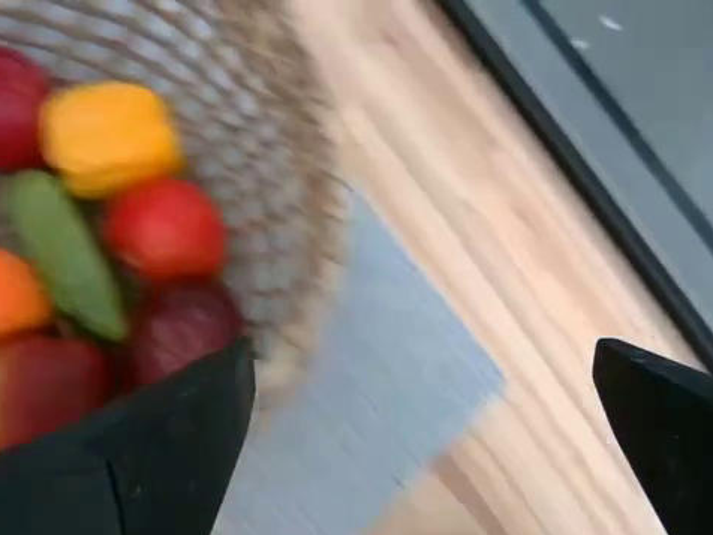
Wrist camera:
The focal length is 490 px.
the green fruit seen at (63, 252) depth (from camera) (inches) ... 11.8
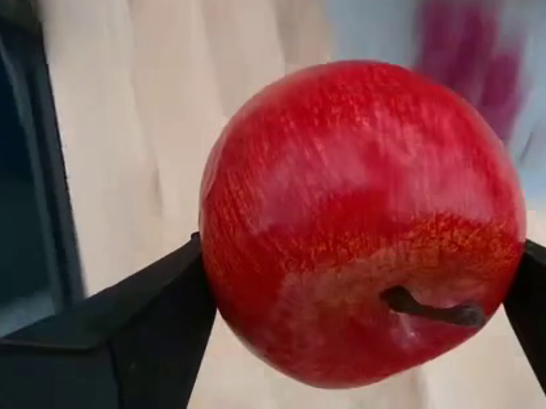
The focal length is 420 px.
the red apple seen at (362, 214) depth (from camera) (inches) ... 3.0
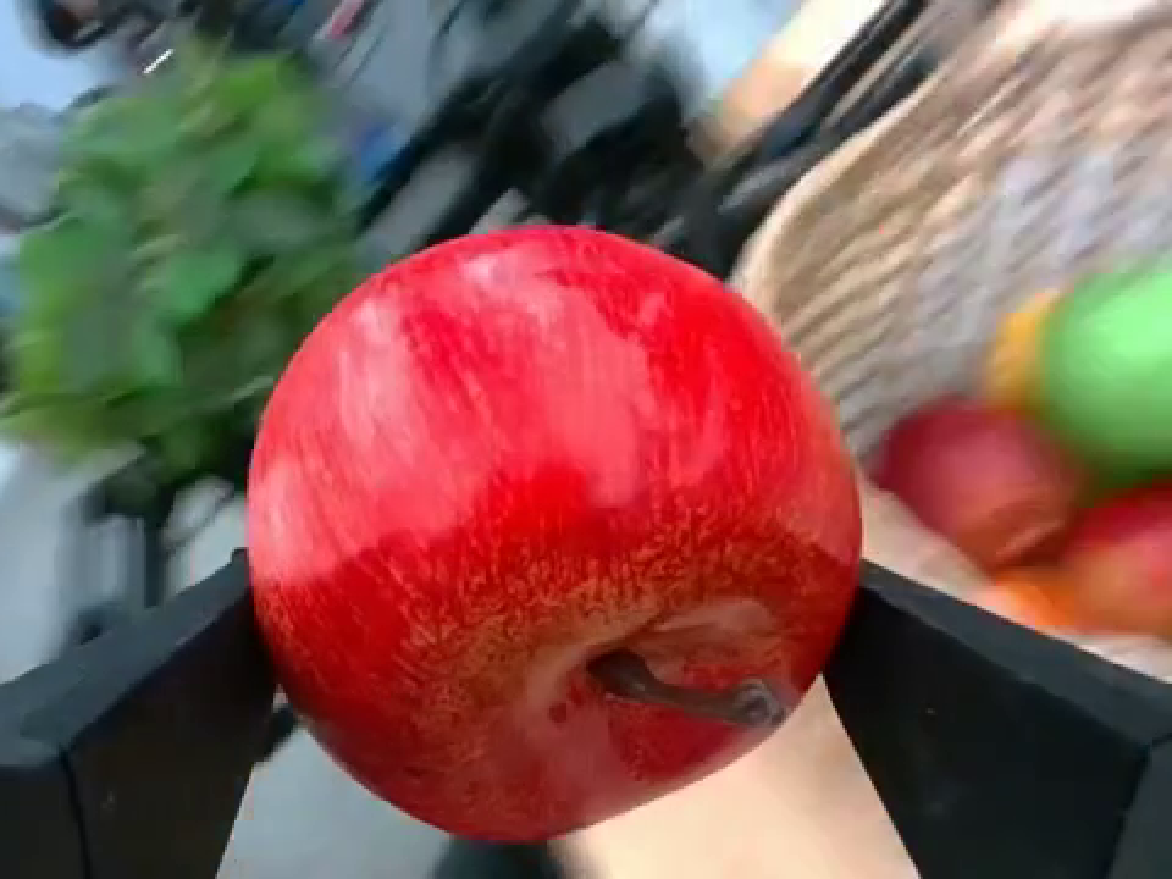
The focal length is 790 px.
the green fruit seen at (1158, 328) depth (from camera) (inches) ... 11.7
